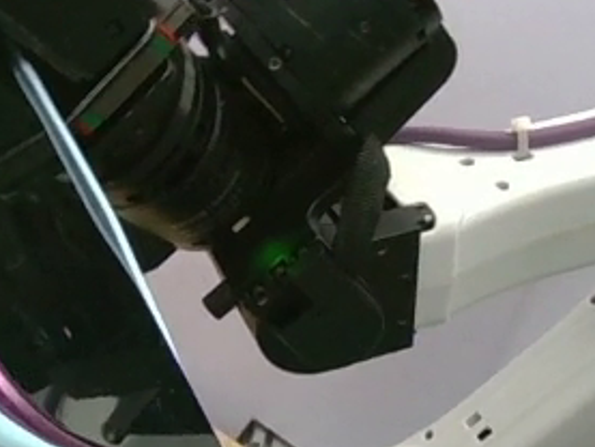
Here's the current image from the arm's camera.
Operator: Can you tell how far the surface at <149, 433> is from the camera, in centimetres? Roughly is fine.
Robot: 13 centimetres.
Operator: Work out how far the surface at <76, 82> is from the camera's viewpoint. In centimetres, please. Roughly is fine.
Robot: It's 19 centimetres away.
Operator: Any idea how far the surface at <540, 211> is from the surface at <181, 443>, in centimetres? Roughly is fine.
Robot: ~26 centimetres
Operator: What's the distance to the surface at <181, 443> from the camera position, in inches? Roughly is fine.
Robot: The depth is 5 inches.
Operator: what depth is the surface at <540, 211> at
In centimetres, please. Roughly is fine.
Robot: Close to 37 centimetres.
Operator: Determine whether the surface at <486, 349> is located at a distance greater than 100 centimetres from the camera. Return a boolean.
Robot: False
